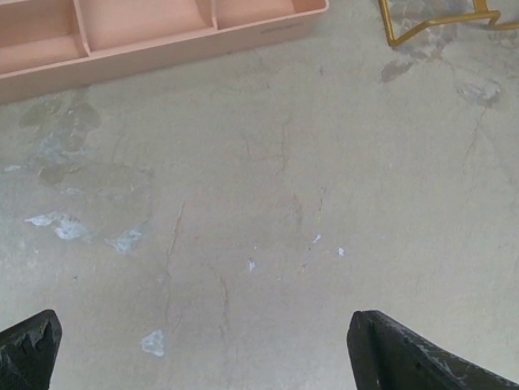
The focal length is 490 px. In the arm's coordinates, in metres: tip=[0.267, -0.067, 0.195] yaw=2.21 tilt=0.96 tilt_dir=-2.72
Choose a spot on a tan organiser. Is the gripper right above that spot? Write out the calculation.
Tan organiser: at (136, 14)
Going straight down, the gripper lands at: (143, 300)
Gap right in the picture ~ -0.013 m
Gap up in the picture ~ 0.178 m
Picture right, in the arm's axes = (cos(yaw), sin(yaw)) = (cos(2.21), sin(2.21)) = (-0.597, 0.803)
Picture up, in the arm's axes = (-sin(yaw), cos(yaw)) = (-0.803, -0.597)
Move = gap right * picture right + gap up * picture up = -0.013 * (-0.597, 0.803) + 0.178 * (-0.803, -0.597) = (-0.135, -0.117) m
New position = tip + move = (0.267, -0.067) + (-0.135, -0.117) = (0.132, -0.184) m
Distance to move = sqrt((-0.135)**2 + (-0.117)**2) = 0.179 m
Lined up (within 0.02 m)? 0.179 >= 0.02, so no
